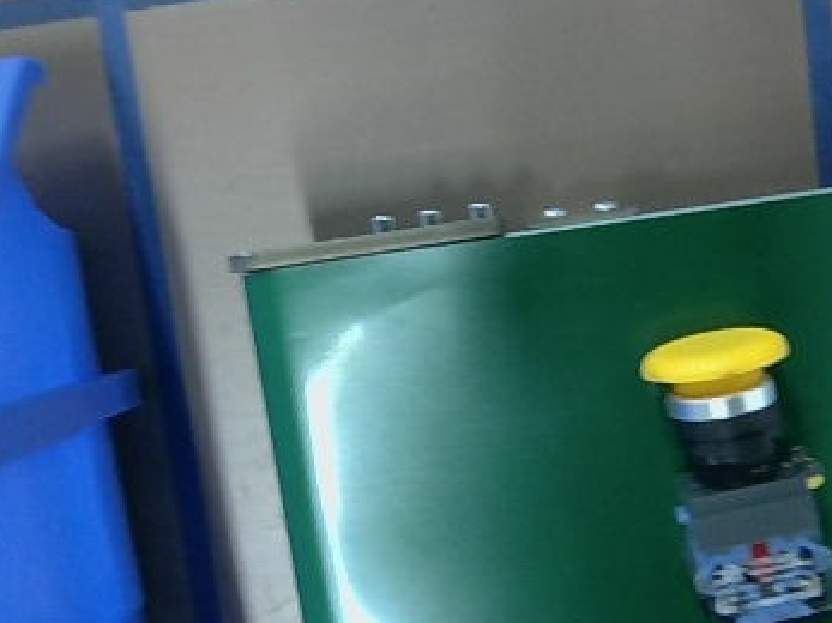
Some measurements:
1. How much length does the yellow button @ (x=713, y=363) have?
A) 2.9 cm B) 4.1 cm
B
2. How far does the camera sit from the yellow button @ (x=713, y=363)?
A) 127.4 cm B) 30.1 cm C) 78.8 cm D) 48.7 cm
B
